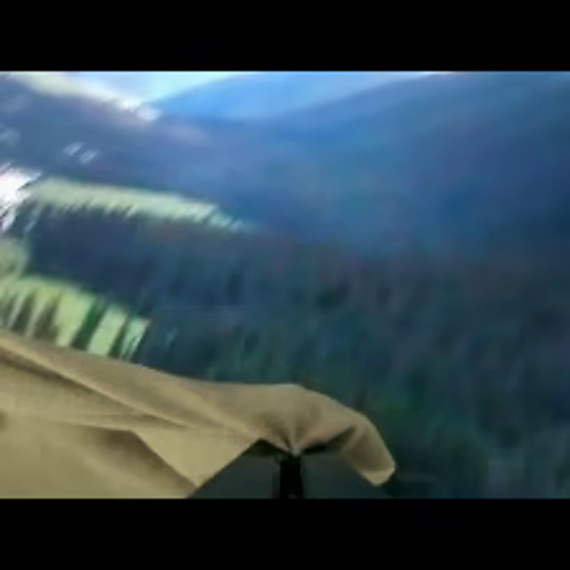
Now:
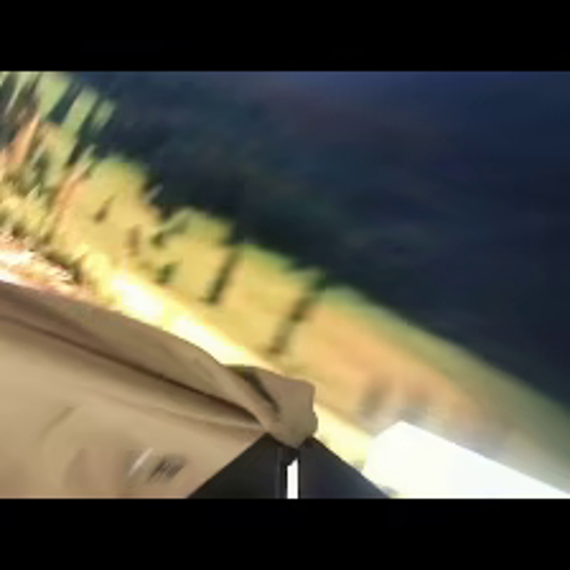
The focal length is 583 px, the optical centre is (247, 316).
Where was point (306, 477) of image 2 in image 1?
on the gripper
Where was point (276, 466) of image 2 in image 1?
on the gripper
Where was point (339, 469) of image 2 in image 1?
on the gripper
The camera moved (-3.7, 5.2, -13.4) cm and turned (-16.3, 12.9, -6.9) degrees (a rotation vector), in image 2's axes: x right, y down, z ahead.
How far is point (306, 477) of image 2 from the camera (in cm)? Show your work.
Same point in image 1: it moves with the camera, so can't triangulate
Depth by eye ≈ 13.1 cm
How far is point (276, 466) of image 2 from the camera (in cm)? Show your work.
Same point in image 1: it moves with the camera, so can't triangulate
Depth by eye ≈ 13.5 cm
